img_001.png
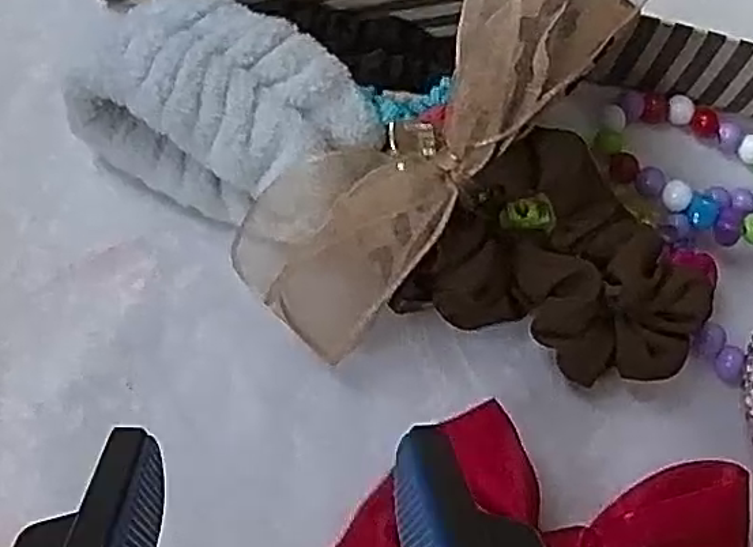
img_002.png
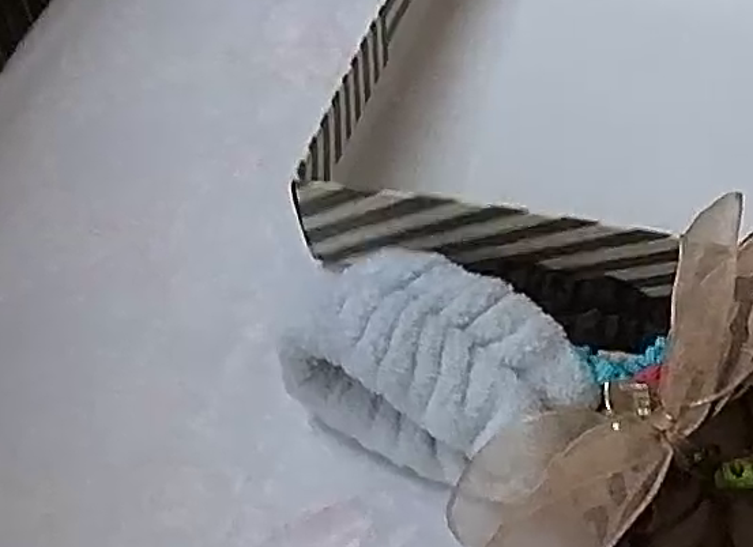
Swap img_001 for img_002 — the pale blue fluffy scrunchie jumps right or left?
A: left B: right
B
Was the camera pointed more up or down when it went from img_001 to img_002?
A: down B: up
B
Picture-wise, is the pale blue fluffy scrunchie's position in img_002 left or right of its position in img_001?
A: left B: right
B
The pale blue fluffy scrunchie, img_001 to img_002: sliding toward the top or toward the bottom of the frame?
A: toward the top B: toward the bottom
B
